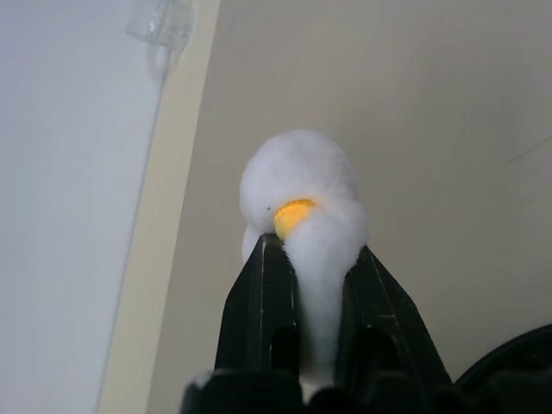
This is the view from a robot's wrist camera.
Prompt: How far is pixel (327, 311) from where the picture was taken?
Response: 6.6 cm

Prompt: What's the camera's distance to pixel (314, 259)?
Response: 6.6 cm

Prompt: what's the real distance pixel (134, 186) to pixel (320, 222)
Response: 48.0 cm

